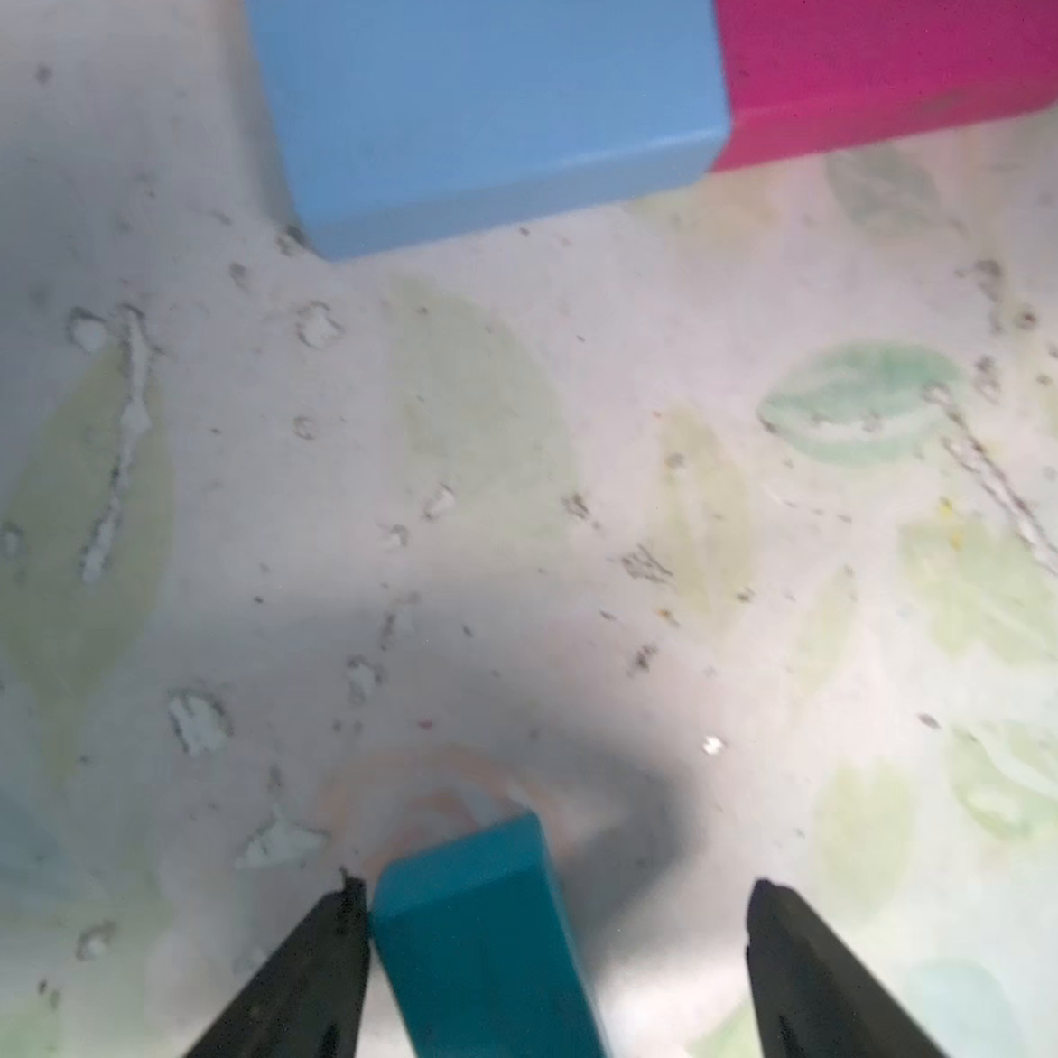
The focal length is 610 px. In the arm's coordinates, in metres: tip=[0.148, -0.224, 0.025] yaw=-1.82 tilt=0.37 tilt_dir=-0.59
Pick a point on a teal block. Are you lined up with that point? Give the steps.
Teal block: pixel (481, 949)
Spot straight below the gripper: (563, 883)
Gap right in the image ~ -0.012 m
Gap up in the image ~ -0.004 m
Image right, in the arm's axes = (cos(yaw), sin(yaw)) = (cos(-1.82), sin(-1.82)) = (-0.247, -0.969)
Image up, in the arm's axes = (-sin(yaw), cos(yaw)) = (0.969, -0.247)
Move = gap right * image right + gap up * image up = -0.012 * (-0.247, -0.969) + (-0.004) * (0.969, -0.247) = (-0.001, 0.013) m
Goal = tip + move = (0.148, -0.224) + (-0.001, 0.013) = (0.147, -0.211) m
Distance to move = sqrt((-0.001)**2 + 0.013**2) = 0.013 m
Lined up (within 0.02 m)? 0.013 < 0.02, so yes
